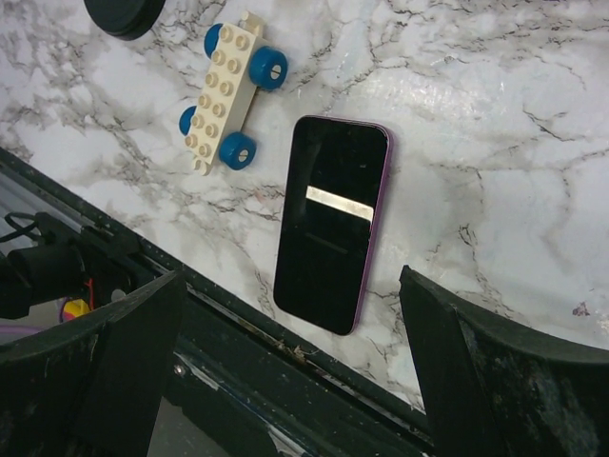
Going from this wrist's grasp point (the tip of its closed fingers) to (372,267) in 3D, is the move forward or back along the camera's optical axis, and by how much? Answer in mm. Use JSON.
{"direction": "forward", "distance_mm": 105}

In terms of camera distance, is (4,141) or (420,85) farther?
(4,141)

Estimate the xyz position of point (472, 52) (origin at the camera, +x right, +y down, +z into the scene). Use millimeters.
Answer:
(92, -99, 207)

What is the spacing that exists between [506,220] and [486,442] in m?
0.159

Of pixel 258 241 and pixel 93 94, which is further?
pixel 93 94

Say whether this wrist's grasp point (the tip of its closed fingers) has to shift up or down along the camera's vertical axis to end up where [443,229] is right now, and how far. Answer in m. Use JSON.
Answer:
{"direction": "up", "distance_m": 0.020}

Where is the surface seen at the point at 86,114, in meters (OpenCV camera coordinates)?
(-0.239, -0.125, 0.400)

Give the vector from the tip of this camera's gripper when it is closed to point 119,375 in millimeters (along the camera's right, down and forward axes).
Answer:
(-44, 19, -51)

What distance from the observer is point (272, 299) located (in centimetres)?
30.2

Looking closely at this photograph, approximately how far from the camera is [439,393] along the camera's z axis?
0.346 feet

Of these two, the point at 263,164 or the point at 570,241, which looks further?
the point at 263,164

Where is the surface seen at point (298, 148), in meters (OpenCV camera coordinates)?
(-0.006, -0.057, 0.259)

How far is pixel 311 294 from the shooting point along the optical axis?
0.273 meters

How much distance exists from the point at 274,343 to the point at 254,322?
0.025 metres

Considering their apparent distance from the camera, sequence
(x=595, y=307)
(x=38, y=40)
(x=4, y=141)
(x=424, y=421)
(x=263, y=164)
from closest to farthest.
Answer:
(x=595, y=307)
(x=424, y=421)
(x=263, y=164)
(x=38, y=40)
(x=4, y=141)

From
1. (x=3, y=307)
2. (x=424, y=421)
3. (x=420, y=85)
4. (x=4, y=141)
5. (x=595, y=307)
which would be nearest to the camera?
(x=595, y=307)

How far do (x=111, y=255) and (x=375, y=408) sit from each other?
0.314 metres

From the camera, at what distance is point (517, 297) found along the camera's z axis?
0.211 metres

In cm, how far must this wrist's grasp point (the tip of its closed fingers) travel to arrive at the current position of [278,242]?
14.4

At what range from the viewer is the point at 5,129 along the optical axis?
1.635ft

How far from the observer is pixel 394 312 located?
251 millimetres

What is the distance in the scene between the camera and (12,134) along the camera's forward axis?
48.9 centimetres

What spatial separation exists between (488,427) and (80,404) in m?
0.088

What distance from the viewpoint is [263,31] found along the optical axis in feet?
0.896

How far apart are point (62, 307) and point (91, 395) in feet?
1.558

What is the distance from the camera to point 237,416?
339 millimetres

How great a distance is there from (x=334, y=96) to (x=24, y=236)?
0.473 metres
